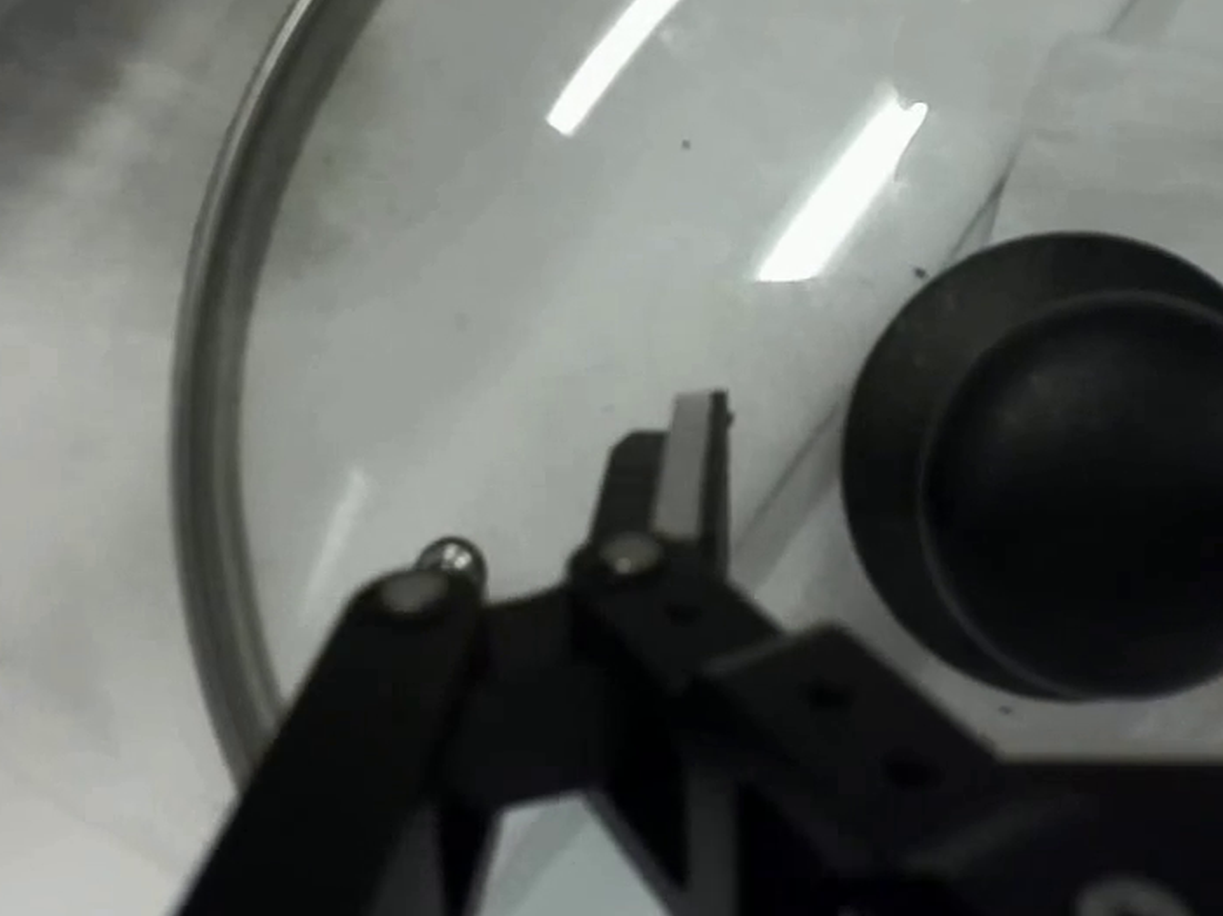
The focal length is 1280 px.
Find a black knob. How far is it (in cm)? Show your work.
Pixel: (1081, 431)
Endpoints: (1079, 235), (1079, 697)
Size in pixels = 697 - 235 = 462 px
Real size ~ 5.9 cm
Distance = focal length * real size / size in pixels = 1280 * 5.9 / 462 = 16.3 cm
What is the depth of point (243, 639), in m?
0.194
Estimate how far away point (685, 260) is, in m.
0.199
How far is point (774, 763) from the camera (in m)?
0.090
